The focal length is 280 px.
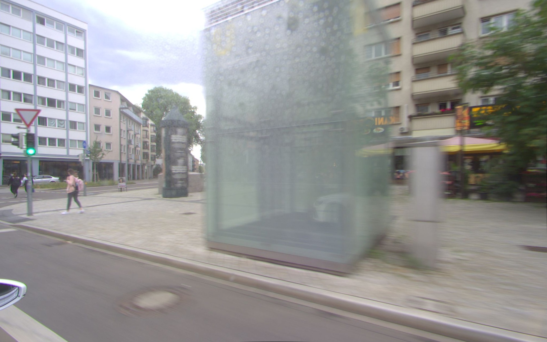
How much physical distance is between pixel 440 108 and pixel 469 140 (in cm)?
793

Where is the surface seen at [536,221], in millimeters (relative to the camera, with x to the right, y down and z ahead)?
(7534, 1261, 8028)

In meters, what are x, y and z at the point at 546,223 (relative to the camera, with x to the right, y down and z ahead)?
(7.77, 1.28, 7.98)

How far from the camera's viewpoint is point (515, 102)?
401 inches

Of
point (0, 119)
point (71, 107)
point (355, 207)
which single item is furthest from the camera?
point (71, 107)

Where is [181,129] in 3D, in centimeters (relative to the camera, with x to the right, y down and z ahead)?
(-551, -267, 1662)

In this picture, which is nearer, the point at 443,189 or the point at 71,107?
the point at 443,189

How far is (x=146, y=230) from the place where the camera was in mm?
7391

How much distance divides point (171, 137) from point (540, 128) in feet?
53.7

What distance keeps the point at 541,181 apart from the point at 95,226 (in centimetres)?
1647

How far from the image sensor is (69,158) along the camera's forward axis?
43.9 meters

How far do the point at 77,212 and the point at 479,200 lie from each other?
679 inches

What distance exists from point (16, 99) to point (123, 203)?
38.9 m

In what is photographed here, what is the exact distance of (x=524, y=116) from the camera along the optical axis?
374 inches

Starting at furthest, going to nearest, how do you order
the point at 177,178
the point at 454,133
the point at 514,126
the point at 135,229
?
the point at 454,133
the point at 177,178
the point at 514,126
the point at 135,229

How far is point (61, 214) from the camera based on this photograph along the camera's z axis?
10.7 m

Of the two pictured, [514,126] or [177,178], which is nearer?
[514,126]

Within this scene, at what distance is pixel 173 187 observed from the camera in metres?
16.4

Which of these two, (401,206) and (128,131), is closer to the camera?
(401,206)

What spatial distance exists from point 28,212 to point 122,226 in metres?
6.74

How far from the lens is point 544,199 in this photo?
11.5 m

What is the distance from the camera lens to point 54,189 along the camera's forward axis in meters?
26.5

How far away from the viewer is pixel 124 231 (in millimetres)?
7154
